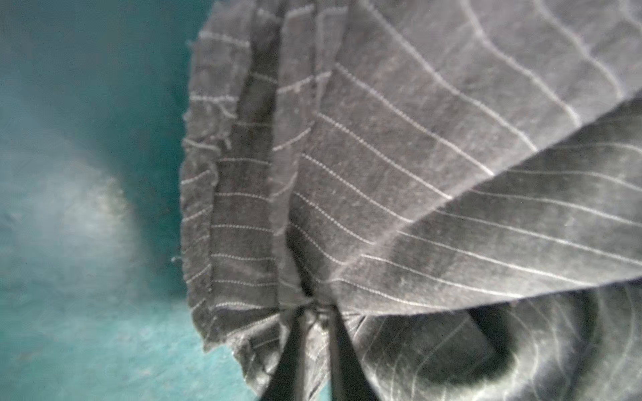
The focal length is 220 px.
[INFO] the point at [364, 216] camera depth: 0.068 meters
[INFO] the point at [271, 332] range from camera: 0.091 meters
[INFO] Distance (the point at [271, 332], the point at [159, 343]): 0.041 meters
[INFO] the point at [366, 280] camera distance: 0.080 meters
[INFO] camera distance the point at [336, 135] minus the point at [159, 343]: -0.023 meters
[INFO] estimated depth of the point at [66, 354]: 0.072 meters
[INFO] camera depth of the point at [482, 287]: 0.071 meters
